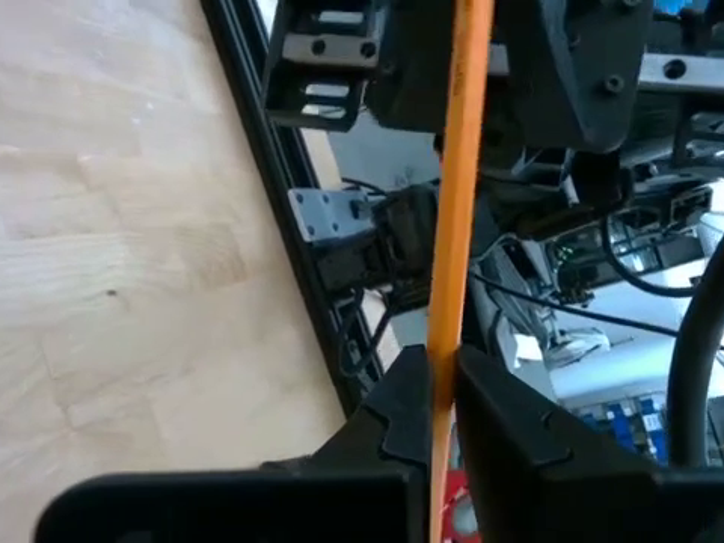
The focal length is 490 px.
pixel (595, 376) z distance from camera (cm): 436.5
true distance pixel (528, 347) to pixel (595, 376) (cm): 388.0
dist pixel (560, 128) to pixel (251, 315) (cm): 29.0
